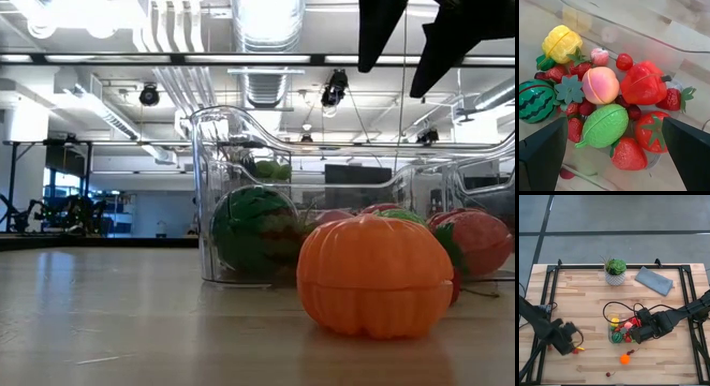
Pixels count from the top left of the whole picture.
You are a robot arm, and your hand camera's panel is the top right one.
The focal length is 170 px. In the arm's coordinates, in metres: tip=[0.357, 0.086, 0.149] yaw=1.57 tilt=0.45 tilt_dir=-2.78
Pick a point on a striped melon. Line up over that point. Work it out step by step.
Striped melon: pixel (534, 101)
Where the gripper would land: (627, 114)
Gap right in the image ≈ -0.117 m
Gap up in the image ≈ 0.018 m
Image right, in the arm's axes = (cos(yaw), sin(yaw)) = (cos(1.57), sin(1.57)) = (0.001, 1.000)
Image up, in the arm's axes = (-sin(yaw), cos(yaw)) = (-1.000, 0.001)
Move = gap right × image right + gap up × image up = -0.117 × (0.001, 1.000) + 0.018 × (-1.000, 0.001) = (-0.018, -0.117) m
New position = tip + move = (0.357, 0.086) + (-0.018, -0.117) = (0.339, -0.031) m
Distance to move = √((-0.018)² + (-0.117)²) = 0.118 m
Lined up already (within 0.02 m)? 0.118 ≥ 0.02, so no
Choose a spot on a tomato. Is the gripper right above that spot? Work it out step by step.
Tomato: pixel (653, 130)
Where the gripper would land: (627, 114)
Gap right in the image ≈ 0.032 m
Gap up in the image ≈ -0.018 m
Image right, in the arm's axes = (cos(yaw), sin(yaw)) = (cos(1.57), sin(1.57)) = (0.001, 1.000)
Image up, in the arm's axes = (-sin(yaw), cos(yaw)) = (-1.000, 0.001)
Move = gap right × image right + gap up × image up = 0.032 × (0.001, 1.000) + (-0.018) × (-1.000, 0.001) = (0.018, 0.032) m
New position = tip + move = (0.357, 0.086) + (0.018, 0.032) = (0.375, 0.118) m
Distance to move = √(0.018² + 0.032²) = 0.037 m
Lined up (within 0.02 m)? 0.037 ≥ 0.02, so no
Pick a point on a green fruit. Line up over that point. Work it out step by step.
Green fruit: pixel (605, 126)
Where the gripper would land: (627, 114)
Gap right in the image ≈ -0.027 m
Gap up in the image ≈ -0.014 m
Image right, in the arm's axes = (cos(yaw), sin(yaw)) = (cos(1.57), sin(1.57)) = (0.001, 1.000)
Image up, in the arm's axes = (-sin(yaw), cos(yaw)) = (-1.000, 0.001)
Move = gap right × image right + gap up × image up = -0.027 × (0.001, 1.000) + (-0.014) × (-1.000, 0.001) = (0.014, -0.027) m
New position = tip + move = (0.357, 0.086) + (0.014, -0.027) = (0.371, 0.059) m
Distance to move = √(0.014² + (-0.027)²) = 0.030 m
Lined up already (within 0.02 m)? 0.030 ≥ 0.02, so no
